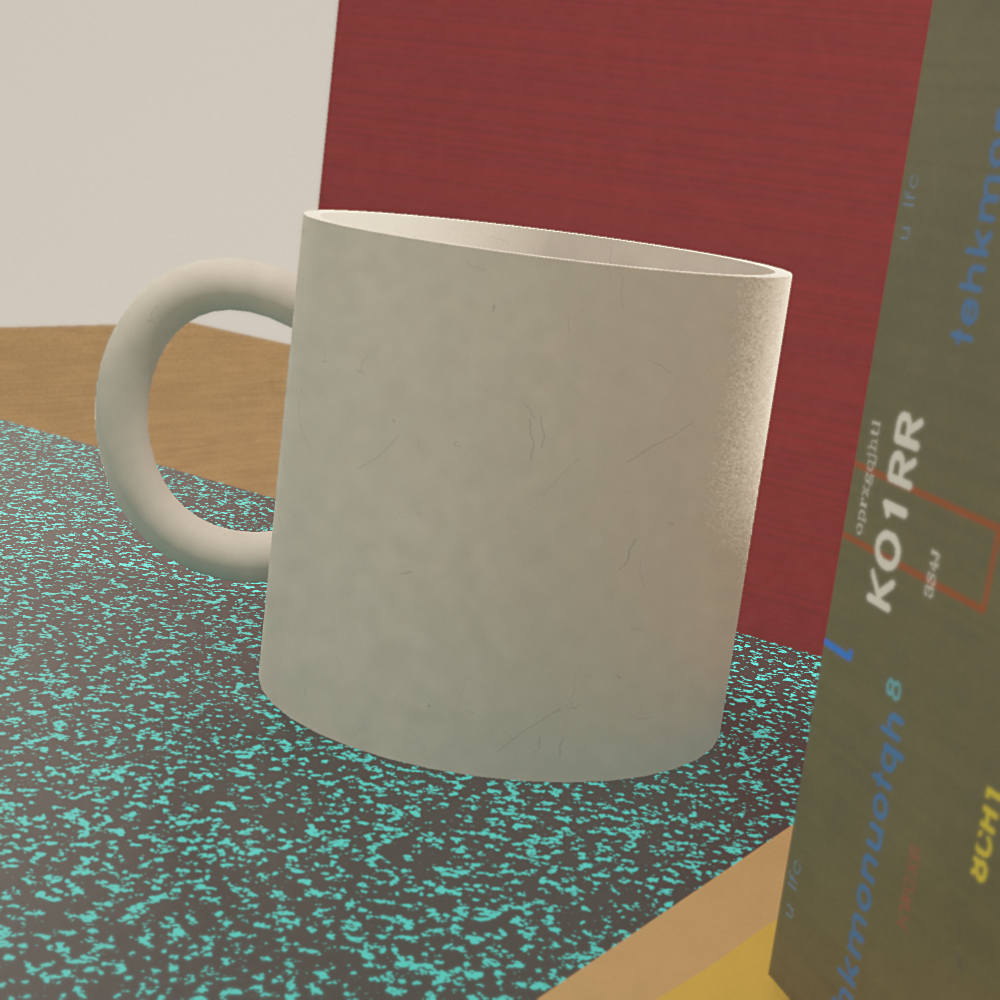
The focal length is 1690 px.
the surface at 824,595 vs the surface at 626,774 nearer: The surface at 626,774
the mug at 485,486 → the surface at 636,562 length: 3 cm
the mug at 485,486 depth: 28 cm
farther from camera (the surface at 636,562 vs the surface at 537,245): The surface at 537,245
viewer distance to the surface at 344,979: 22 cm
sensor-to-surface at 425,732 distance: 29 cm
